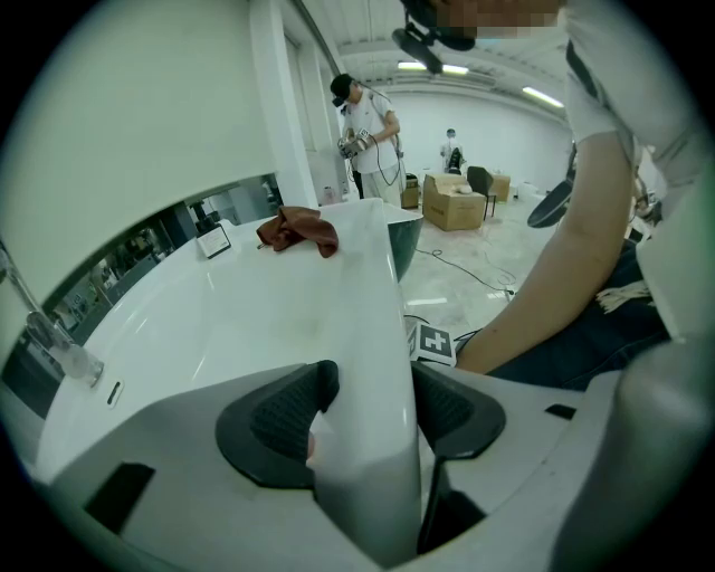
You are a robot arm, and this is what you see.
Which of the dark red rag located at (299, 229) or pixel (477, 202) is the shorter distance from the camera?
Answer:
The dark red rag located at (299, 229).
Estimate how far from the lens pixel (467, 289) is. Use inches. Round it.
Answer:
47 in.
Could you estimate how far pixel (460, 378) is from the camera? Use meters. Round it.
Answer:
0.06 m.
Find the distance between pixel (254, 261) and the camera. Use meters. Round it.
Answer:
0.21 m.
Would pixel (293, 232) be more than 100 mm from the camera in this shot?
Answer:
Yes.
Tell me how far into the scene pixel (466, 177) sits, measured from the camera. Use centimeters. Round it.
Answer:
207 cm.
